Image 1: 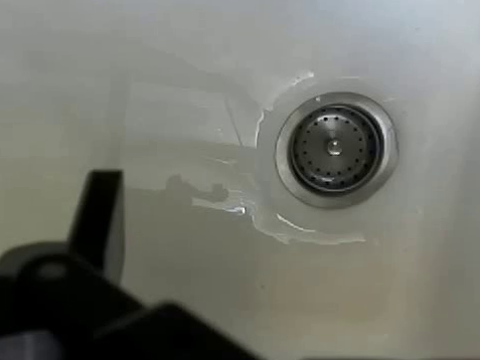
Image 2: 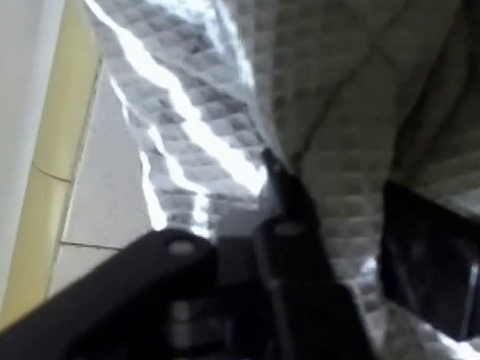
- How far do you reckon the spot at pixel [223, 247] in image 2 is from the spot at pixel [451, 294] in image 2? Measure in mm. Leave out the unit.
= 41
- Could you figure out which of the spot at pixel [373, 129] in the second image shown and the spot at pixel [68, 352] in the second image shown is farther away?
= spot at pixel [373, 129] in the second image shown
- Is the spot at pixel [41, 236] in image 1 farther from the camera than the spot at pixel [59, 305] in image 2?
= yes
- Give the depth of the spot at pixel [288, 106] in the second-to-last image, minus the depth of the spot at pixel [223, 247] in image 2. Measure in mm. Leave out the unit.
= 530
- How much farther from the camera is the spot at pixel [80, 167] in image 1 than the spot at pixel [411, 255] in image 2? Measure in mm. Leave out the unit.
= 532
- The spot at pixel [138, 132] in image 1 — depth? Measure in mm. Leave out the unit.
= 656
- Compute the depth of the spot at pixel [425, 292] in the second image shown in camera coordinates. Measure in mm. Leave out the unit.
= 115
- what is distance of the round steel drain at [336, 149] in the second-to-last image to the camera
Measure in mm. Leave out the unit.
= 683
